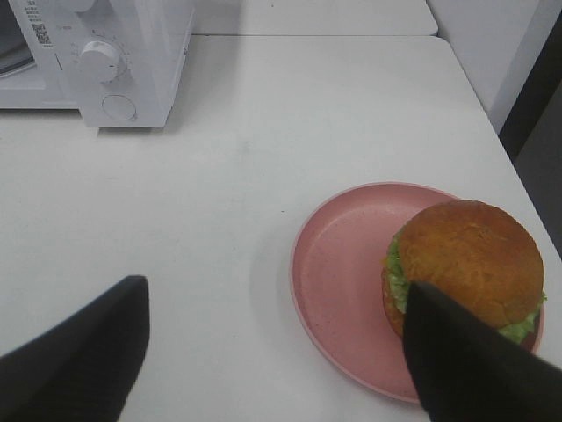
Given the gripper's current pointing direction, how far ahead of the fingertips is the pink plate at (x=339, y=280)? Around 23.6cm.
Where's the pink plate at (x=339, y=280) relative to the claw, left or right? Right.
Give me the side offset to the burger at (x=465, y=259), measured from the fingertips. Right: 12.8cm.
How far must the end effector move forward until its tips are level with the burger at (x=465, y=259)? Around 16.1cm.
